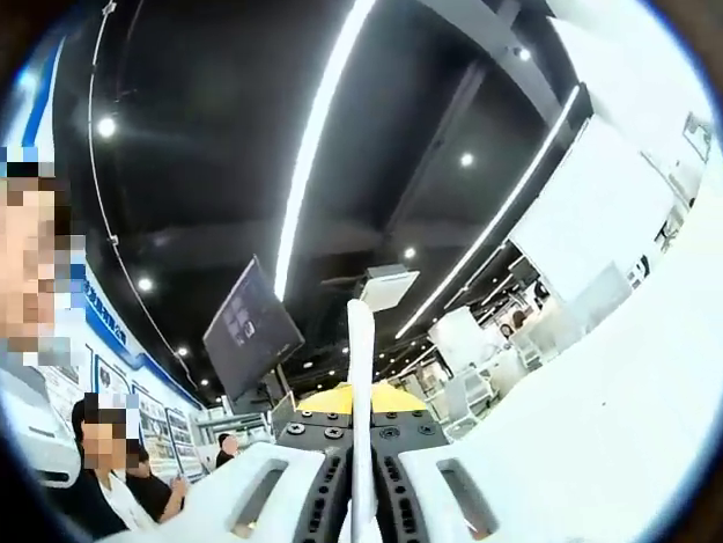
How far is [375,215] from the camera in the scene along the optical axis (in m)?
2.863

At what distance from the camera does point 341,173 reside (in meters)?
2.293

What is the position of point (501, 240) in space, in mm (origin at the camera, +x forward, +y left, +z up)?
(4272, -2788, 636)

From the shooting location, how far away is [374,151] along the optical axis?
2237 mm

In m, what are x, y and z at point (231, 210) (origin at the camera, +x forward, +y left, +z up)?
(2.035, 1.228, 0.588)

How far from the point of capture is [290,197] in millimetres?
2212

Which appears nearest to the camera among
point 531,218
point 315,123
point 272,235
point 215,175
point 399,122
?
point 531,218

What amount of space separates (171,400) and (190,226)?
2.051m

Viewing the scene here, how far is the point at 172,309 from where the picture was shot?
2.413 m

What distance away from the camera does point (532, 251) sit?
3.332 feet

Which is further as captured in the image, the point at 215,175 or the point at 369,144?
the point at 369,144

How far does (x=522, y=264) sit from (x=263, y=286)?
3.186m

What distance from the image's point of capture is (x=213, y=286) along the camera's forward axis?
8.227 ft

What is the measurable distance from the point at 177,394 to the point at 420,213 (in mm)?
4033

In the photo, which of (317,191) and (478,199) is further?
(478,199)

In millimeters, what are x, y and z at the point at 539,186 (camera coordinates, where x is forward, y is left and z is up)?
(3603, -3456, 1664)

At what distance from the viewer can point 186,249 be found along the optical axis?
6.723 feet

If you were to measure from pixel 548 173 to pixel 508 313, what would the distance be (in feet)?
9.734

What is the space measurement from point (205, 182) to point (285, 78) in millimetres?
1110

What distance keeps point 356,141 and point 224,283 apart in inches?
83.81

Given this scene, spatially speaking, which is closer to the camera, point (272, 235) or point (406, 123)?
point (406, 123)

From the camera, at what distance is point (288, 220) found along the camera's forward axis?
234.9 centimetres

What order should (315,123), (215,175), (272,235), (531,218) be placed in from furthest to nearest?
(272,235), (215,175), (315,123), (531,218)
